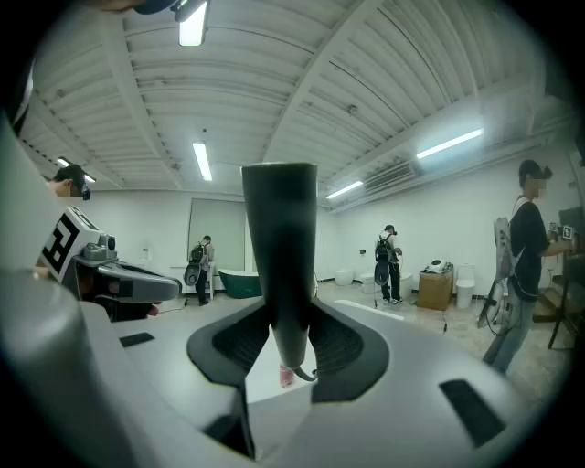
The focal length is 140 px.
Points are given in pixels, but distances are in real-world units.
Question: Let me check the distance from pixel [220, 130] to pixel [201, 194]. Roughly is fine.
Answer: around 2.4 m

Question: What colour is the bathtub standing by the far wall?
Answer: The bathtub is dark green on the outside.

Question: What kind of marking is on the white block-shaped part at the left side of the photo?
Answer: It has a bold black-and-white square pattern, like a printed marker code.

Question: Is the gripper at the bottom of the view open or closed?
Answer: It looks closed, or nearly so

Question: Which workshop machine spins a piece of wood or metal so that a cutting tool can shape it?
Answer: A lathe

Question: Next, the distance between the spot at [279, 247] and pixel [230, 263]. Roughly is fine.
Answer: around 4.1 m

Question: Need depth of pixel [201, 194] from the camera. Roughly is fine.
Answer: around 3.5 m

